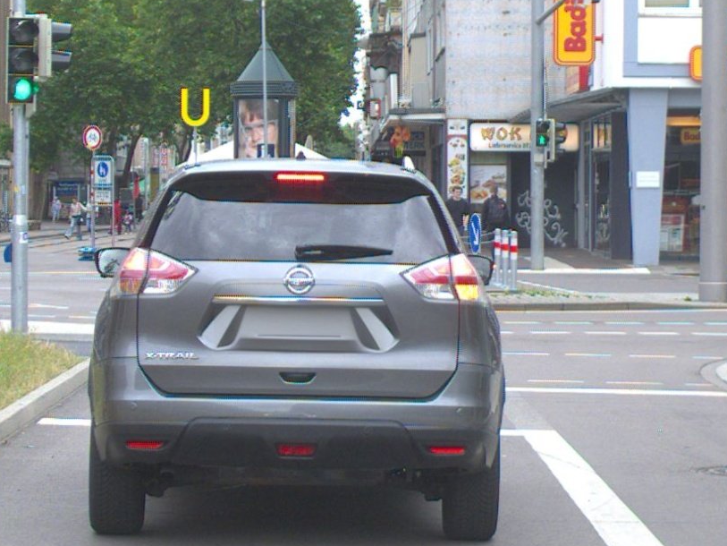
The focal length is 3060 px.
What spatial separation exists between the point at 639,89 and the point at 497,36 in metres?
14.5

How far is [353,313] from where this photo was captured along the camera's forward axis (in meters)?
12.5

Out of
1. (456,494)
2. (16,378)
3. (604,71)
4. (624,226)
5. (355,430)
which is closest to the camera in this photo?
(355,430)

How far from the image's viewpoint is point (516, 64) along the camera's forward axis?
79056mm

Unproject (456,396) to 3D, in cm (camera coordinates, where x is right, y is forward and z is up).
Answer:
(38, 1254, -50)

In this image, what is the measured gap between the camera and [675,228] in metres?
65.2

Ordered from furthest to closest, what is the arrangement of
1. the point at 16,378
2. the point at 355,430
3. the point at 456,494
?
the point at 16,378, the point at 456,494, the point at 355,430

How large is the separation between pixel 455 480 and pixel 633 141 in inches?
2354

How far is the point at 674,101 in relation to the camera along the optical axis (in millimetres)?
65020

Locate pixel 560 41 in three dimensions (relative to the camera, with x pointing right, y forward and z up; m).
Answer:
(4.13, 64.19, 4.81)

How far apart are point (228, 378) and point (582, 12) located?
54.9 m

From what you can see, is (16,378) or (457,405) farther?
(16,378)

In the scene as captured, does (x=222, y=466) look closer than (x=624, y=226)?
Yes

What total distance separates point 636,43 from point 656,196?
326 centimetres

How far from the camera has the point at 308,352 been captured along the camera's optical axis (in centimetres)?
1257

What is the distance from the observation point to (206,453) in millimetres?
12565

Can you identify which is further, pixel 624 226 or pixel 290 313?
pixel 624 226

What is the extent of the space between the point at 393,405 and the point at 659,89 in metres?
52.9

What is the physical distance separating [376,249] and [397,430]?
47.1 inches

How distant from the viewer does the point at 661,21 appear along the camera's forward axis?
64.7 m

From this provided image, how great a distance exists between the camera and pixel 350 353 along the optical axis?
12.6 m

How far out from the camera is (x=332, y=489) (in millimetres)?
12690

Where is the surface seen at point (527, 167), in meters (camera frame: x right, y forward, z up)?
(4.25, 79.60, 2.71)
